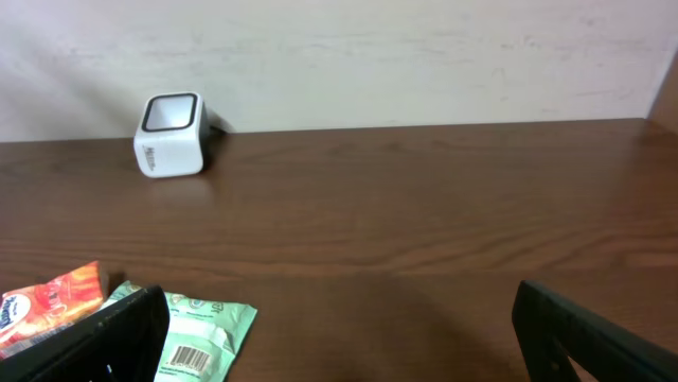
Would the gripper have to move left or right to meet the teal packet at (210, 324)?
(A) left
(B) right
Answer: A
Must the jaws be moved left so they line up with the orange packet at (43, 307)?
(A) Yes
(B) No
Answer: A
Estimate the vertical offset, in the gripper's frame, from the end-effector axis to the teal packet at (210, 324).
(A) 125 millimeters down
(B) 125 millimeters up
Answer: A
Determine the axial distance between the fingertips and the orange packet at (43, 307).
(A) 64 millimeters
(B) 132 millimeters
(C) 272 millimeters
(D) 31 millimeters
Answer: B
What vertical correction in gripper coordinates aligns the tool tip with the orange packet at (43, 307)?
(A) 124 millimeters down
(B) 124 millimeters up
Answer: A
